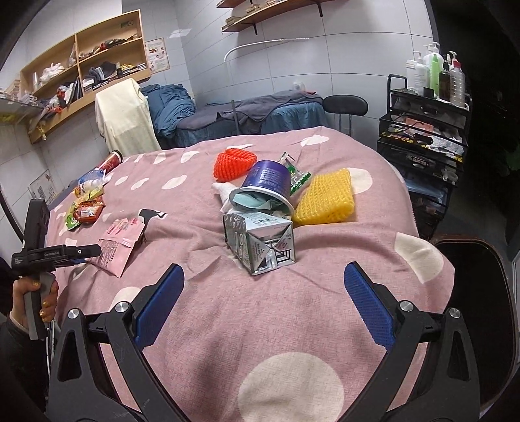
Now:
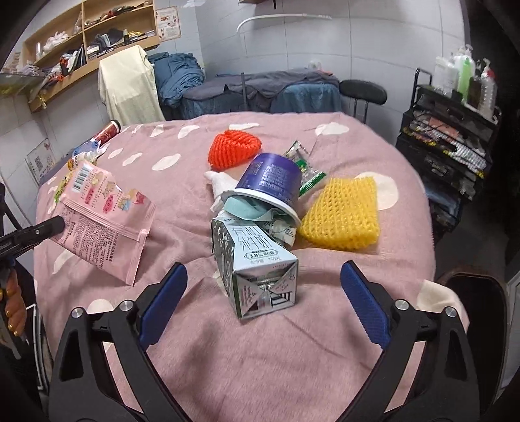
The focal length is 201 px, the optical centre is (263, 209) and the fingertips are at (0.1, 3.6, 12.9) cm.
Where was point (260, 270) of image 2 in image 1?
[265, 230]
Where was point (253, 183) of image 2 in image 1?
[253, 182]
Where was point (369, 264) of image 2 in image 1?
[349, 227]
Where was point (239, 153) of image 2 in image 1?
[239, 166]
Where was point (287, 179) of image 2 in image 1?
[279, 177]
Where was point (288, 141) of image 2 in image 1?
[278, 154]
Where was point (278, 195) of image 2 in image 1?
[273, 188]
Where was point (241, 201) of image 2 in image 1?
[246, 195]
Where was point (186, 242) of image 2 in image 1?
[202, 235]
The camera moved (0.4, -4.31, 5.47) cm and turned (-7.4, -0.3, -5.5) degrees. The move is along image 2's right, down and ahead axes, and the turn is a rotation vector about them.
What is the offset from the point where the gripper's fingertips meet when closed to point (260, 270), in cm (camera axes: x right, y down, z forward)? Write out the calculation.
Match in image 1: (265, 230)
Lens distortion: small
Corrected for the turn = (265, 230) rotated by (7.4, 0.3, 5.5) degrees = (265, 204)
Disparity in y = 204 − 270 = -66 px
Pixels from centre = 204 − 209 = -5 px
Depth = (focal length × move down − pixels from centre × move ahead) ÷ disparity = (201 × (-4.31) − (-5) × 5.47) ÷ (-66) = (-866.31 − (-27.35)) ÷ (-66) = -838.96 ÷ (-66) = 12.7 cm
Right of the camera = (x − centre x) × depth ÷ focal length = (260 − 263) × 12.7 ÷ 201 = -0.2 cm
Down from the camera = (y − centre y) × depth ÷ focal length = (270 − 209) × 12.7 ÷ 201 = 3.9 cm
From the fingertips = (right, down, depth) − fingertips = (-0.2, 3.9, 12.7) − (0.1, 3.6, 12.9) = (-0.3, 0.3, -0.2) cm
Between the fingers? yes
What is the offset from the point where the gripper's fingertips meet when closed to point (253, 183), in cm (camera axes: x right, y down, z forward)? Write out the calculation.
Match in image 1: (253, 182)
Lens distortion: small
Corrected for the turn = (253, 182) rotated by (7.4, 0.3, 5.5) degrees = (258, 154)
Disparity in y = 154 − 183 = -29 px
Pixels from centre = 154 − 209 = -55 px
Depth = (focal length × move down − pixels from centre × move ahead) ÷ disparity = (201 × (-4.31) − (-55) × 5.47) ÷ (-29) = (-866.31 − (-300.85)) ÷ (-29) = -565.46 ÷ (-29) = 19.5 cm
Right of the camera ≈ -1.1 cm
Down from the camera ≈ -2.6 cm
From the fingertips = (right, down, depth) − fingertips = (-1.1, -2.6, 19.5) − (0.1, 3.6, 12.9) = (-1.2, -6.2, 6.6) cm
Between the fingers? no
